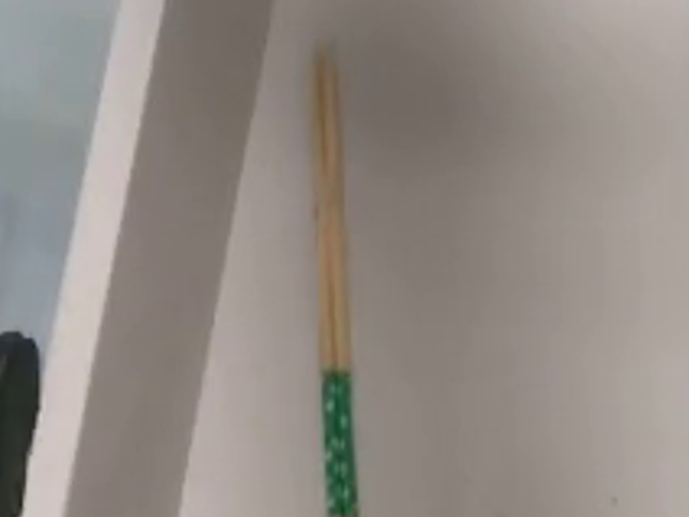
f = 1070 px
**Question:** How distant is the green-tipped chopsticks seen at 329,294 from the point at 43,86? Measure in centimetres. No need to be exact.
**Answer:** 17 centimetres

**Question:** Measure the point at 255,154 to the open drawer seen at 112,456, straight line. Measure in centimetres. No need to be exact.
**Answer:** 17 centimetres

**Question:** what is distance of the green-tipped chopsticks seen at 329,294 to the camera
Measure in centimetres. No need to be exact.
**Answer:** 52 centimetres

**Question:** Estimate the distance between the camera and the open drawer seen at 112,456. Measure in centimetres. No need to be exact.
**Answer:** 42 centimetres

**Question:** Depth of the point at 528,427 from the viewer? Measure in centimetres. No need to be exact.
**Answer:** 49 centimetres

